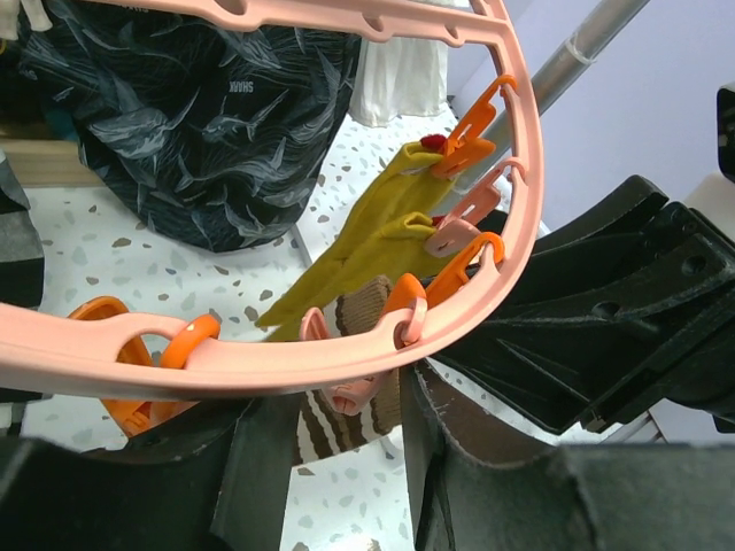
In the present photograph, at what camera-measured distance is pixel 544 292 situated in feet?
0.716

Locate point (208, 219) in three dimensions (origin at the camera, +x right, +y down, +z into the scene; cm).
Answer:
(-17.3, -6.2, 46.4)

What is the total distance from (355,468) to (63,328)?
0.433 m

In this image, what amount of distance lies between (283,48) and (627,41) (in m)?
0.593

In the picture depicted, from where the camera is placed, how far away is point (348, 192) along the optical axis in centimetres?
66.9

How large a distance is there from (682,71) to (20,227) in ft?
2.658

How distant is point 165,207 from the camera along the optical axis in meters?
0.459

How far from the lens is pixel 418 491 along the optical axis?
0.097 metres

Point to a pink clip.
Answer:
(358, 393)

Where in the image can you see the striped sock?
(333, 431)

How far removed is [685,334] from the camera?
163 millimetres

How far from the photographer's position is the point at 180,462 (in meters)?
0.057

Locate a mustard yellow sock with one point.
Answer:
[368, 235]

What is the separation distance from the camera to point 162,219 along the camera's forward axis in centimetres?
47.1

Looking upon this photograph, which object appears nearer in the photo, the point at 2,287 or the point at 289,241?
the point at 2,287

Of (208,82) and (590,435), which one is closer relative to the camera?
(208,82)

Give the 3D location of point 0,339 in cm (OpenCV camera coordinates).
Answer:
(-7.1, 1.1, 8.4)

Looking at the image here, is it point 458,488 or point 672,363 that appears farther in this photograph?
point 672,363

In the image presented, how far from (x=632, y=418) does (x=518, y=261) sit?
0.325 ft

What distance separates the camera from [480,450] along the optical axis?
0.069 meters
